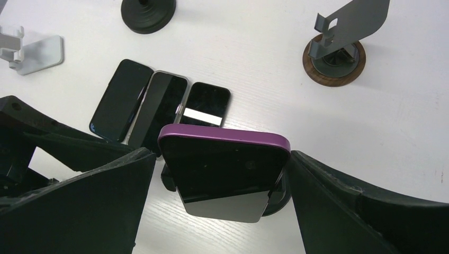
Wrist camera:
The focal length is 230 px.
Q: Suppose a sound pulse were emitted from the camera. Which would it hit later, the slim black glossy phone at (208, 100) or the purple-edged phone at (226, 162)?
A: The slim black glossy phone
Q: Suppose a lens blur is added that grows stronger with distance from the camera. Which of the slim black glossy phone at (208, 100) or the purple-edged phone at (226, 162) would be more blurred?
A: The slim black glossy phone
